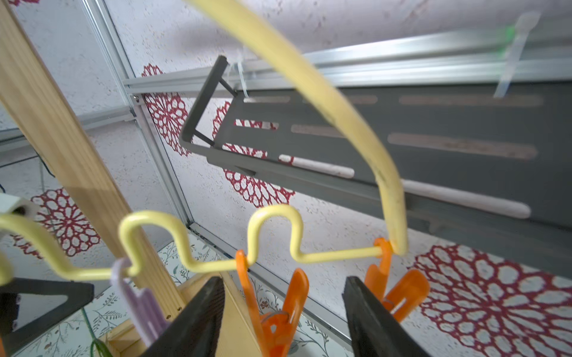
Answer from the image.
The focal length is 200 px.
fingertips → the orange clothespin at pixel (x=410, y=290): 6.9 cm
